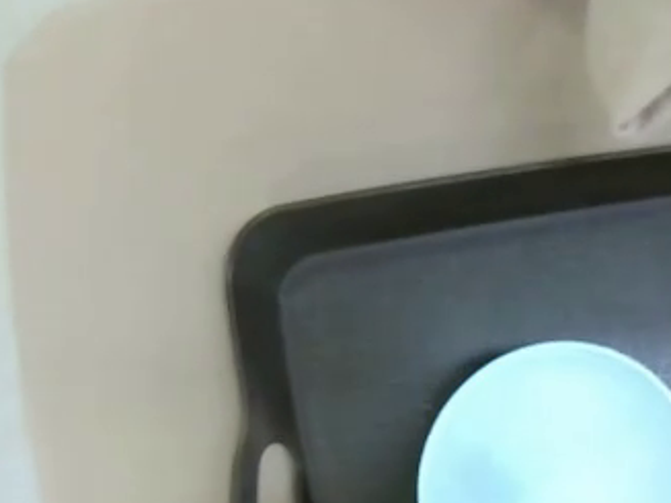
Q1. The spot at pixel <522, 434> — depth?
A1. 307 millimeters

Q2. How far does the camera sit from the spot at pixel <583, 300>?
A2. 341 millimeters

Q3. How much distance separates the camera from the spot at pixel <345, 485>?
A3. 320 millimeters

